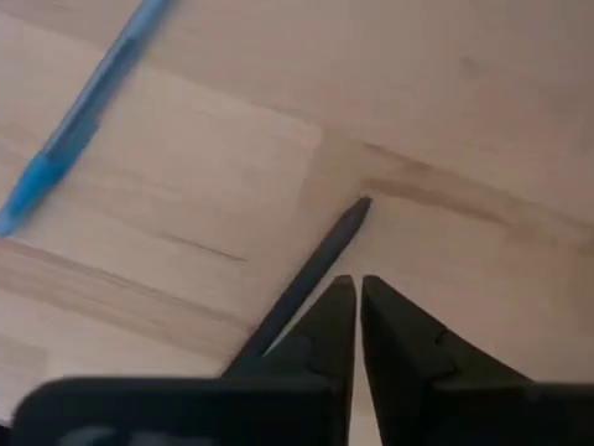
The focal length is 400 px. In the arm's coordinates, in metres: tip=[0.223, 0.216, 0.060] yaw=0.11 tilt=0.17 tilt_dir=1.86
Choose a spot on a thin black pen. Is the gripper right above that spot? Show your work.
Thin black pen: pixel (319, 259)
Going straight down, the gripper lands at: (348, 234)
Gap right in the picture ≈ -0.012 m
Gap up in the picture ≈ -0.012 m
Picture right, in the arm's axes = (cos(yaw), sin(yaw)) = (cos(0.11), sin(0.11)) = (0.994, 0.110)
Picture up, in the arm's axes = (-sin(yaw), cos(yaw)) = (-0.110, 0.994)
Move = gap right · picture right + gap up · picture up = -0.012 · (0.994, 0.110) + (-0.012) · (-0.110, 0.994) = (-0.011, -0.013) m
New position = tip + move = (0.223, 0.216) + (-0.011, -0.013) = (0.212, 0.203) m
Distance to move = √((-0.011)² + (-0.013)²) = 0.017 m
Lined up (within 0.02 m)? 0.017 < 0.02, so yes
